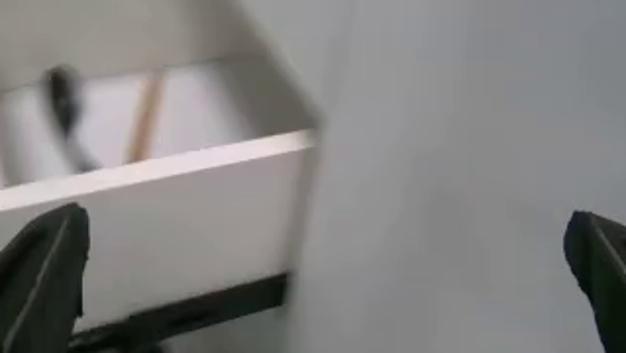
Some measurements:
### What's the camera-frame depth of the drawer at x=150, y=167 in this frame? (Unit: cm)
39.2cm

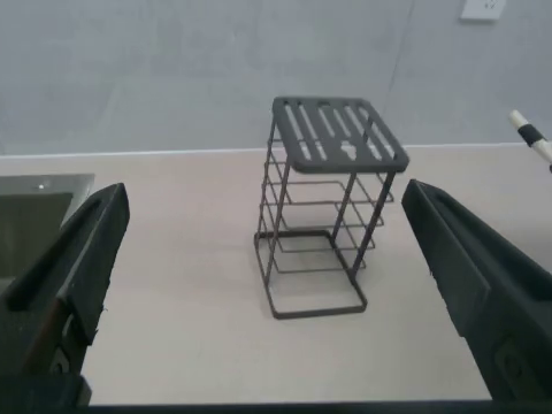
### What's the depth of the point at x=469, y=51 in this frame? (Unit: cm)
82.2cm

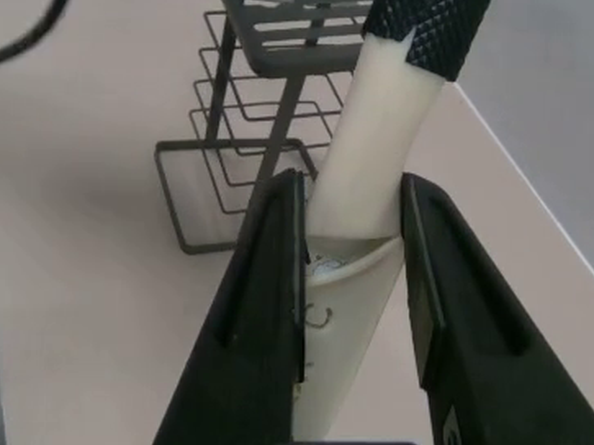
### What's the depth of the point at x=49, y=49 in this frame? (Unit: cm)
55.6cm

